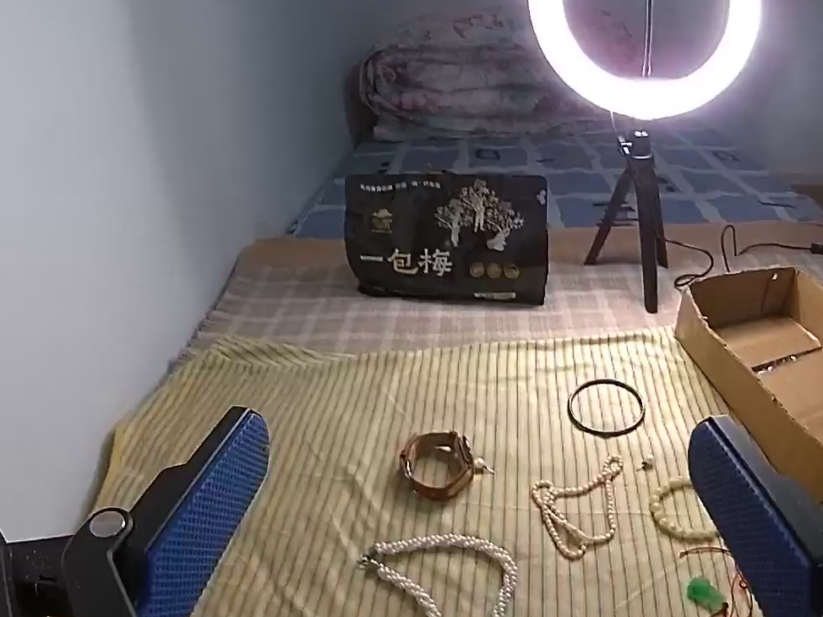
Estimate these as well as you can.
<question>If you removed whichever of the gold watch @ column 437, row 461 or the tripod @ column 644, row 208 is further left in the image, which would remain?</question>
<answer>the tripod</answer>
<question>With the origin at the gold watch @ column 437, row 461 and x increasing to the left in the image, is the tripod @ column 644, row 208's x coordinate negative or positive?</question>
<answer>negative</answer>
